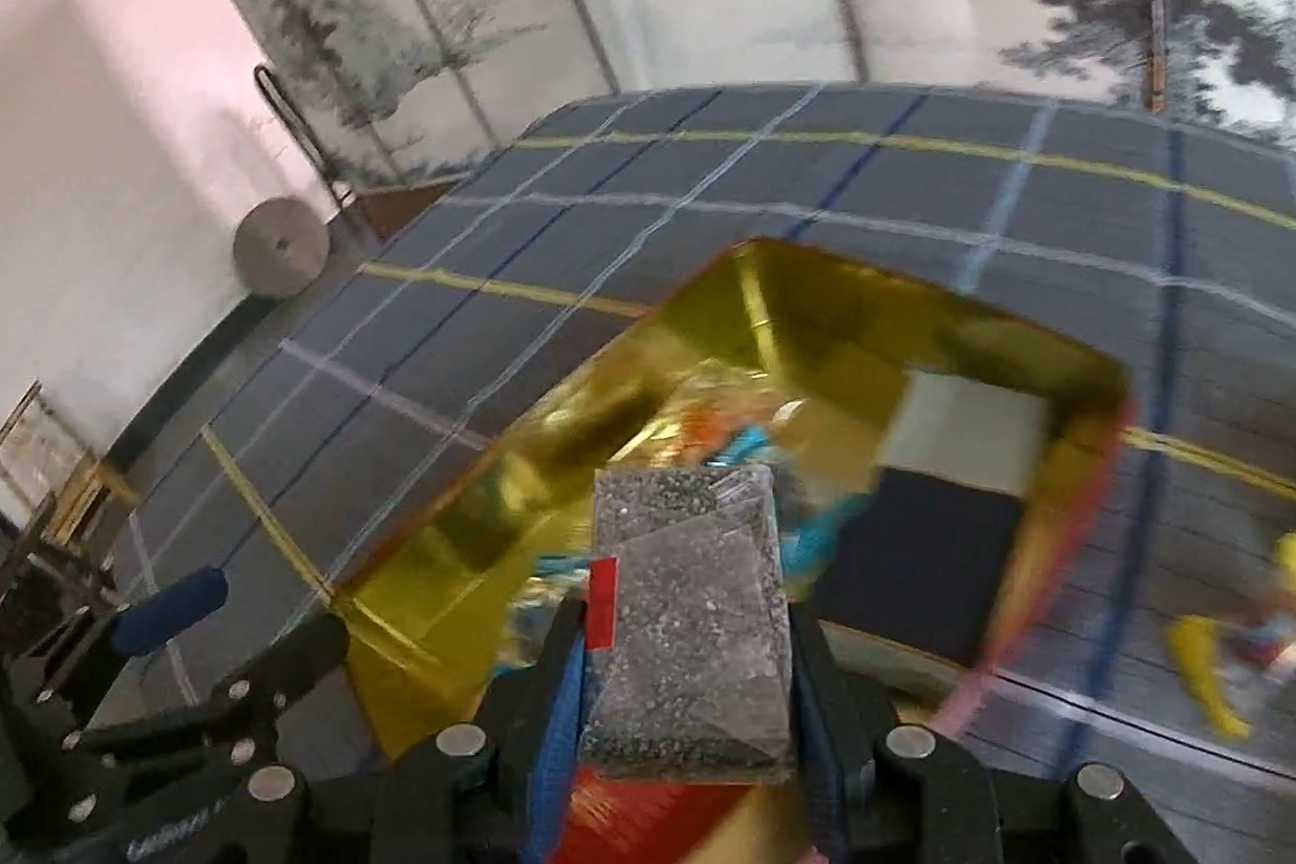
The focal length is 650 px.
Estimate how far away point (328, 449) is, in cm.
36.3
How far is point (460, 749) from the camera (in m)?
0.07
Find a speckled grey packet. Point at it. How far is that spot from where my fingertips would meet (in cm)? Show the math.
Where the fingertips would meet: at (687, 624), depth ≈ 12.9 cm
Speckled grey packet: at (691, 614), depth ≈ 10.6 cm
Ahead = object depth − fingertip depth = 10.6 − 12.9 = -2.3 cm
Right of the fingertips ≈ 0.0 cm
Down from the fingertips ≈ -0.8 cm
Total distance = √(ahead² + right² + down²) = √((-2.3)² + 0.0² + (-0.8)²) = 2.4 cm
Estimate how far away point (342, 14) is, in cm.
127.6
